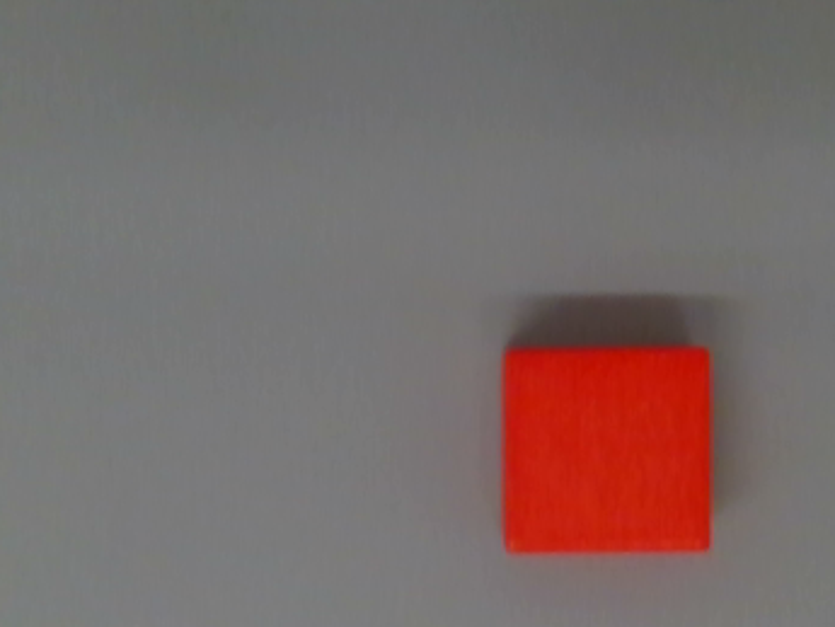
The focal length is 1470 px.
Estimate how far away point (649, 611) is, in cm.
33.6
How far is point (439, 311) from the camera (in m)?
0.338
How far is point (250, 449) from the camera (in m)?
0.337
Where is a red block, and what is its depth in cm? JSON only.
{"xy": [603, 424], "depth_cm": 31.8}
